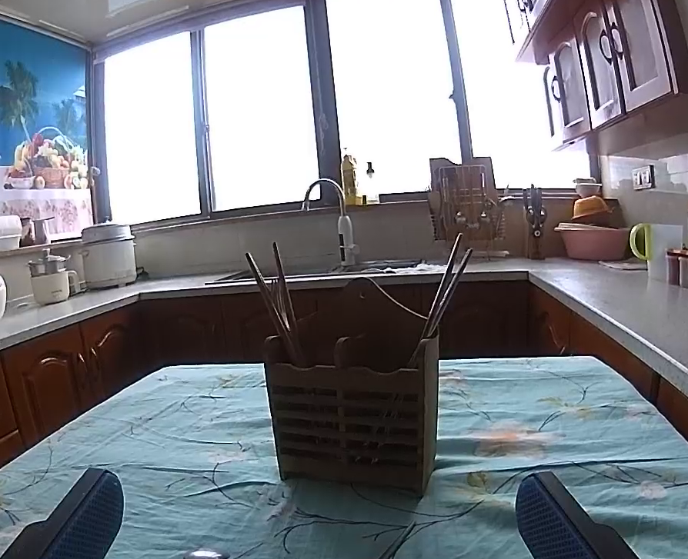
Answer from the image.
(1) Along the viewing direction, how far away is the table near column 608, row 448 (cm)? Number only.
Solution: 41.2
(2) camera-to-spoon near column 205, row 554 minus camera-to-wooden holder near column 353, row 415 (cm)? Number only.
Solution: -9.6
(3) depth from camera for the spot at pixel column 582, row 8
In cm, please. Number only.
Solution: 120.7
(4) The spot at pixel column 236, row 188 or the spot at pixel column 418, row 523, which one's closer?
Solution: spot at pixel column 418, row 523
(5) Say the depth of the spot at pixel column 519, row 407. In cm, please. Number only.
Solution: 54.3
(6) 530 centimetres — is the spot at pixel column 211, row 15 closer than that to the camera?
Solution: yes
